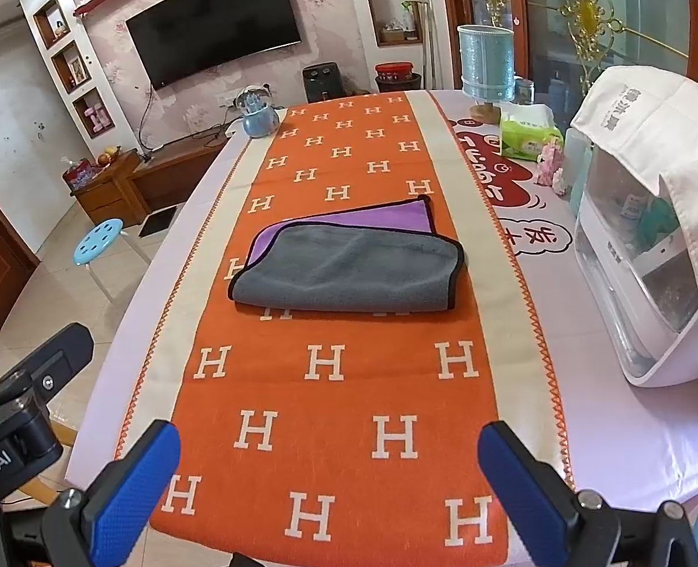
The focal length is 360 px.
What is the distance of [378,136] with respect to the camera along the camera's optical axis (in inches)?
31.19

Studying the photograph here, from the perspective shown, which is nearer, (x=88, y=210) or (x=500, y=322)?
(x=500, y=322)

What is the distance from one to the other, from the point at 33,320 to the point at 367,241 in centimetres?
276.4

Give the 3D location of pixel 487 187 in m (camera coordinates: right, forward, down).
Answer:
(0.250, 0.590, -0.176)

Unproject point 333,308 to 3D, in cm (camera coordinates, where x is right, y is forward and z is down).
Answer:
(-1.9, 44.1, 3.1)

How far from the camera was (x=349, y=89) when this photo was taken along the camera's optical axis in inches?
84.19

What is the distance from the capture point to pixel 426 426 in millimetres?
326

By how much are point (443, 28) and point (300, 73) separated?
0.977 meters

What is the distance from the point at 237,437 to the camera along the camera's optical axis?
0.347 meters

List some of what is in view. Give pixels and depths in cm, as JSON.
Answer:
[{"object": "runner", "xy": [327, 441], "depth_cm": 33.1}]

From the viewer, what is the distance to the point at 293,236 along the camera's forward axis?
54.5 centimetres

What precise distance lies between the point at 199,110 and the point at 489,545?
2.770 meters

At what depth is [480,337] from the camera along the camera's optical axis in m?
0.387

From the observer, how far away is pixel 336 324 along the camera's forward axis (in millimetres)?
432

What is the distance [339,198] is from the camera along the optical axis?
2.049ft

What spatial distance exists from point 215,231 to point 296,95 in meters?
1.962

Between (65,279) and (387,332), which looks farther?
(65,279)
